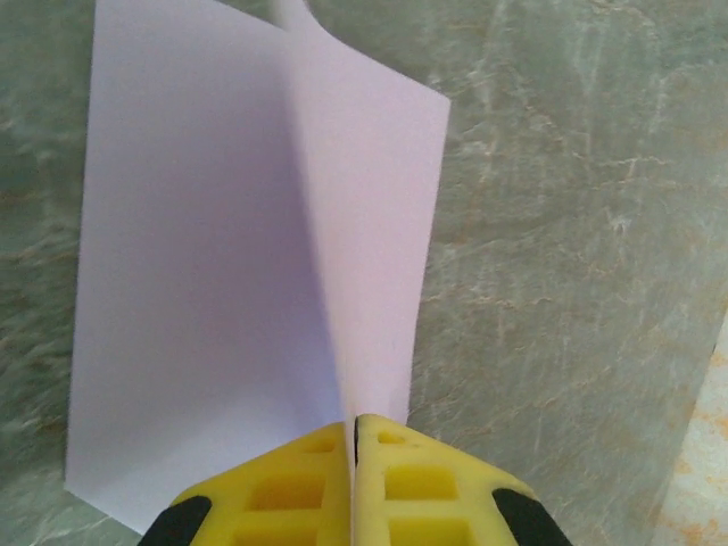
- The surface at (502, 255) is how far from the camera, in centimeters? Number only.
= 16.8
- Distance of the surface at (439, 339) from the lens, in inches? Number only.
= 6.1
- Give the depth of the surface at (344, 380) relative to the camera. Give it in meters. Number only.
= 0.128
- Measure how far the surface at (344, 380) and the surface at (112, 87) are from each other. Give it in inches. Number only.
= 3.5
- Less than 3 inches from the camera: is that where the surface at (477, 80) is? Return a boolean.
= False
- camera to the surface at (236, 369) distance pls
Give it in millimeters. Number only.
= 104
